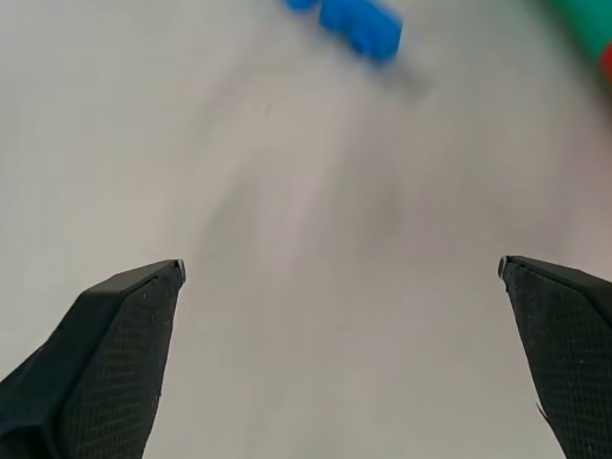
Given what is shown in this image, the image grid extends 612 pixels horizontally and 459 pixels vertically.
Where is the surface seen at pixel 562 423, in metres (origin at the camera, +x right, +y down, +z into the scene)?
(0.043, 0.033, 0.077)

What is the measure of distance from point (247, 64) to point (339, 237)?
78 millimetres

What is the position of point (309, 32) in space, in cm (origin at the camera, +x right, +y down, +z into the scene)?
(0.1, -7.6, 18.1)

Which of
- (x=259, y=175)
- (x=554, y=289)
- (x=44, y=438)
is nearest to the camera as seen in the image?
(x=44, y=438)

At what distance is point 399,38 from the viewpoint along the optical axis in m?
0.163

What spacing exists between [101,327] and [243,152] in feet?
0.351

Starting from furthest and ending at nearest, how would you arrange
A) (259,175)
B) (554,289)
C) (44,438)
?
(259,175) → (554,289) → (44,438)

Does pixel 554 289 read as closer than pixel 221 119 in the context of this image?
Yes

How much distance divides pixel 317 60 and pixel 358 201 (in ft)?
0.198

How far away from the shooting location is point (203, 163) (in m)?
0.168

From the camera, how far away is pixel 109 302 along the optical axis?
0.238 ft

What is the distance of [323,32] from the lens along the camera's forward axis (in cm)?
18.0

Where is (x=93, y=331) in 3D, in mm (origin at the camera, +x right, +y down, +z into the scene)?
(-30, 14, 67)

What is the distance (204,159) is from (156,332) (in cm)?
9.2

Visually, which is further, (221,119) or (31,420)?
(221,119)

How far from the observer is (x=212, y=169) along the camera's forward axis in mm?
167

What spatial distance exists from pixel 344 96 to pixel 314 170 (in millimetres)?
31

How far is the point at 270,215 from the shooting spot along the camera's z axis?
0.517 feet

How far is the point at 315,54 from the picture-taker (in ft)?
0.580

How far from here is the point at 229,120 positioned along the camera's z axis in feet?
0.559

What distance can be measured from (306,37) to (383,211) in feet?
0.256

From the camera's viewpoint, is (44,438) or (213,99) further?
(213,99)

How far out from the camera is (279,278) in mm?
149
